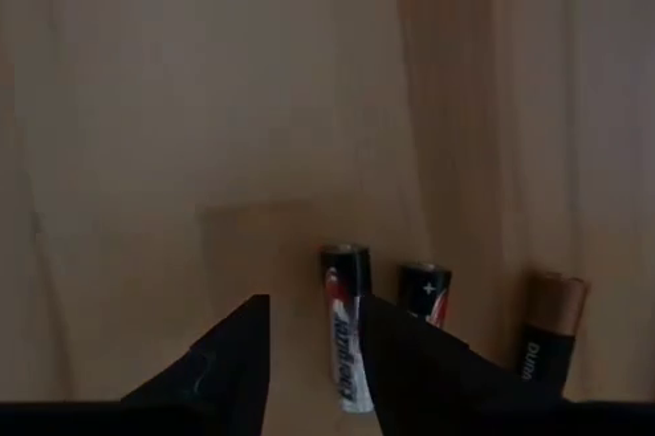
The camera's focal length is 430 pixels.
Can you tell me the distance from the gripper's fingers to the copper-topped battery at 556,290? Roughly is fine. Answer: Approximately 3 inches.
